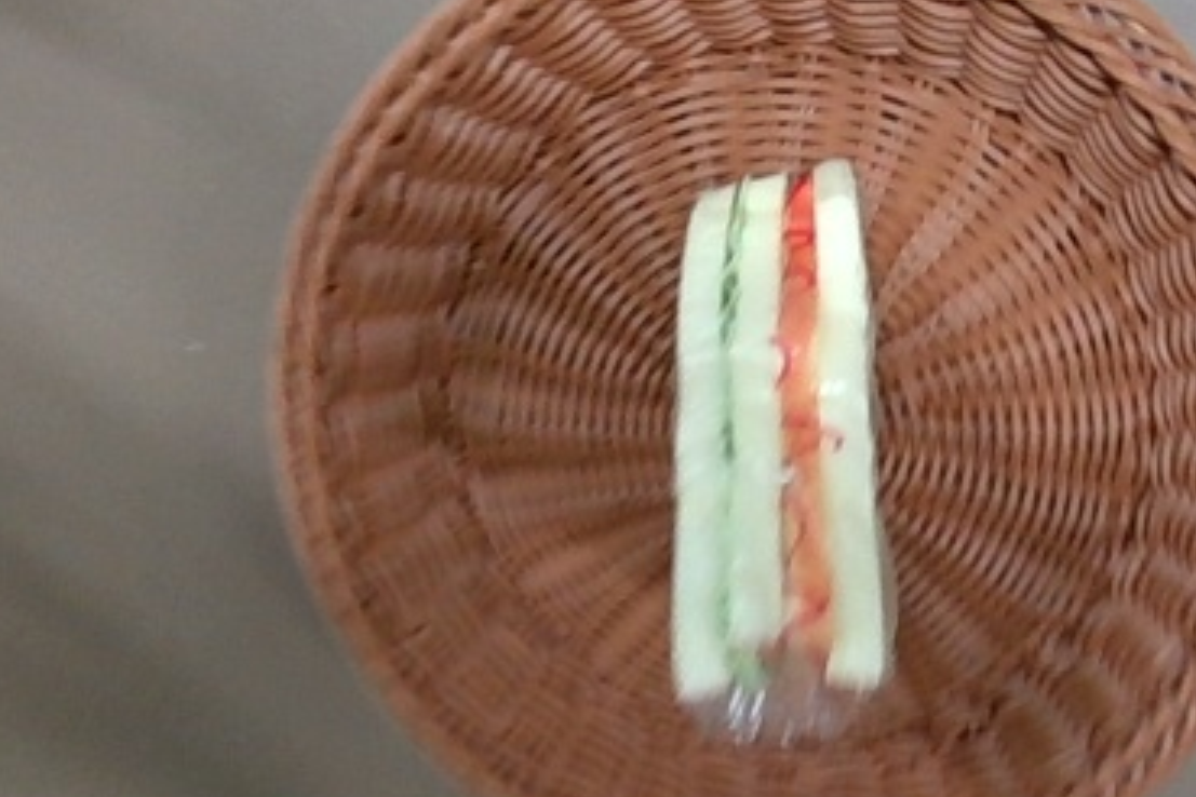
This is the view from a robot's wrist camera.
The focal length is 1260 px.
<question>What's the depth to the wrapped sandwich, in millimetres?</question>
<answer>296</answer>
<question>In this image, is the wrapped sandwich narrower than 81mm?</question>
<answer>Yes</answer>
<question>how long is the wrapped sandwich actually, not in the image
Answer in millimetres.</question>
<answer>154</answer>
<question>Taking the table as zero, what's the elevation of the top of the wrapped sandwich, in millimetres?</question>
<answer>127</answer>
